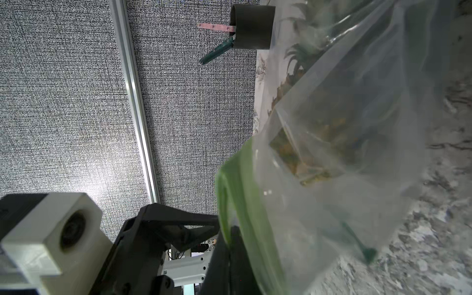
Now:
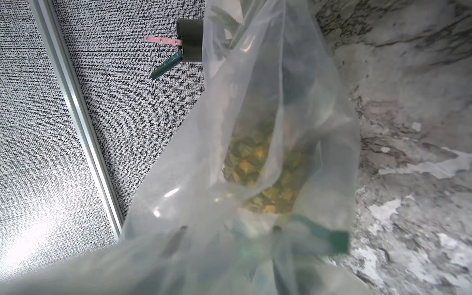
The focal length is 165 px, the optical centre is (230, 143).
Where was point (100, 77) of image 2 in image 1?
[154, 62]
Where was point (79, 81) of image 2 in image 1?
[137, 64]
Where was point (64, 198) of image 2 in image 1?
[115, 167]
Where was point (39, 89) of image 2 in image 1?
[106, 69]
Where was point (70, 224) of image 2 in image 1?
[117, 191]
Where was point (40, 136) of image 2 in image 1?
[103, 110]
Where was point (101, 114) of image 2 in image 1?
[151, 96]
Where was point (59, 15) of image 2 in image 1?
[127, 3]
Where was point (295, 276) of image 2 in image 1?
on the gripper
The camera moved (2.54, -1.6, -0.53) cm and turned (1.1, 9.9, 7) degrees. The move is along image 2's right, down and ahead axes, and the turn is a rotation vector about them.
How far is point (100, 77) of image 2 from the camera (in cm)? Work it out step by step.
In image 1: (154, 62)
Lens distortion: small, but non-square pixels can throw off triangulation
Depth by eye ≈ 47.0 cm
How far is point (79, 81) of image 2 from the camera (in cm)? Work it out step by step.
In image 1: (137, 64)
Lens distortion: small, but non-square pixels can throw off triangulation
Depth by eye ≈ 45.3 cm
